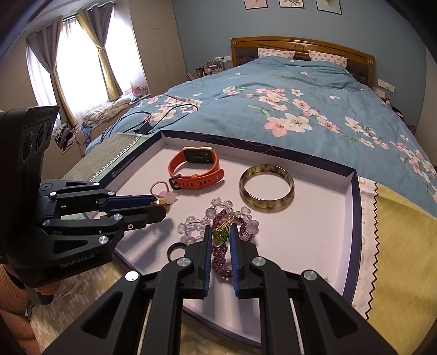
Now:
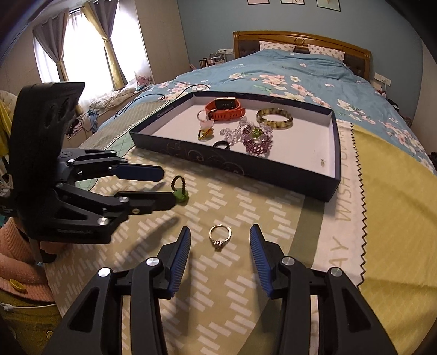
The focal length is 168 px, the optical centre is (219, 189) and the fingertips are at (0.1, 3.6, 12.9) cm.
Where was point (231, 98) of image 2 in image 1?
[206, 147]
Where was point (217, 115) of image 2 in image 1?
[182, 183]
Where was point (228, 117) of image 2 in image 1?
[197, 186]
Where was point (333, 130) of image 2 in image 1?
[353, 208]
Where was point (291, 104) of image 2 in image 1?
[293, 158]
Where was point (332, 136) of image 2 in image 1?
[350, 219]
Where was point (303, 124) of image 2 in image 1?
[309, 192]
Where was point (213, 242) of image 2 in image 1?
out of view
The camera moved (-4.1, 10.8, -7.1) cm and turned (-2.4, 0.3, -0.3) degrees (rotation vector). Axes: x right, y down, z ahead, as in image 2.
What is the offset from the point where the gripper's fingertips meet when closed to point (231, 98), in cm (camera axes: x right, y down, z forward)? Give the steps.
Same point in image 1: (206, 147)
Lens distortion: too large to triangulate
Depth by eye: about 28.4 cm
Right of the camera: about 2.3 cm
Down from the camera: about -17.2 cm
From the fingertips = (right, down, depth) - fingertips = (2.3, -17.2, 28.4) - (0.1, 3.6, 12.9) = (2.2, -20.8, 15.5) cm
Would the fingertips close on that exact spot? no
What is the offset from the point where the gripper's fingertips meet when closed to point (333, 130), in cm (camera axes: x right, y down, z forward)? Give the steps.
Same point in image 1: (353, 208)
Lens distortion: too large to triangulate
Depth by eye: about 19.2 cm
Right of the camera: about 16.7 cm
Down from the camera: about -8.5 cm
From the fingertips = (right, down, depth) - fingertips = (16.7, -8.5, 19.2) - (0.1, 3.6, 12.9) = (16.6, -12.1, 6.3) cm
Would the fingertips close on that exact spot? no
